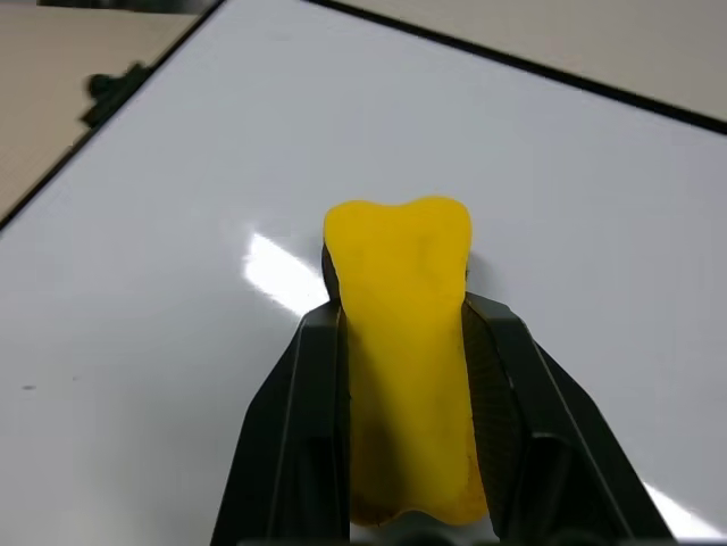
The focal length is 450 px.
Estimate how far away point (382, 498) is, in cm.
8.4
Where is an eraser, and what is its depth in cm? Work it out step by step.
Pixel: (399, 249)
Opposite edges: (396, 204), (412, 510)
Apparent size = √((412 - 396)² + (510 - 204)²) = 306 px
True size ≈ 6.3 cm
Distance from the camera = focal length · true size / apparent size = 450 · 6.3 / 306 = 9.3 cm
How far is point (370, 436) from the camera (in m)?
0.086
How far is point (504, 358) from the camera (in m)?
0.071
